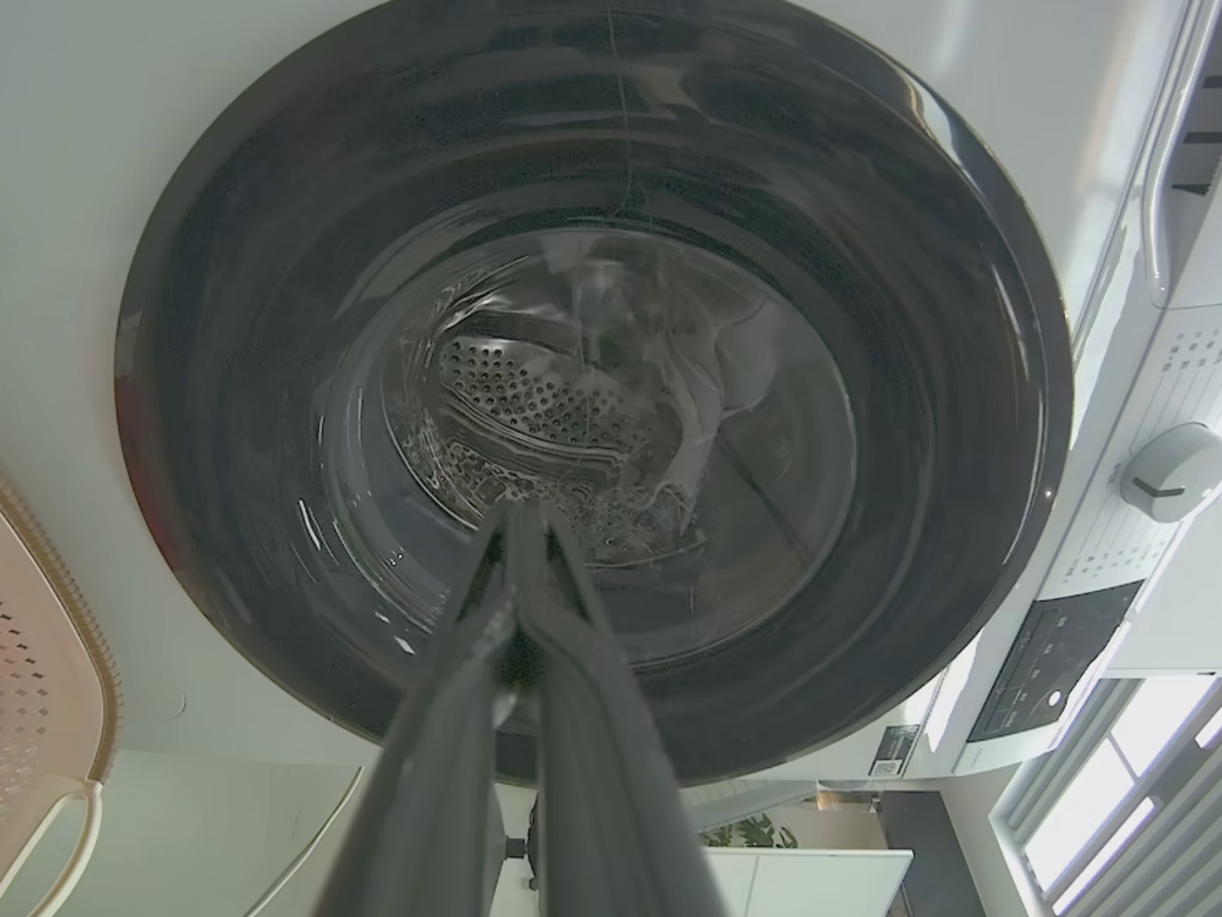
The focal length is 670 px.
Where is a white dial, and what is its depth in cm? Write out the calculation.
Position in the image: (1180, 471)
Edges: (1142, 510), (1217, 436)
Size in pixels = √((1217 − 1142)² + (510 − 436)²) = 105 px
Physical size ≈ 5.2 cm
Distance = focal length × physical size ÷ size in pixels = 670 × 5.2 ÷ 105 = 33.2 cm
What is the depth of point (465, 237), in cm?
31.1
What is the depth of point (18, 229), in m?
0.328
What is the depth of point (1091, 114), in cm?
26.1
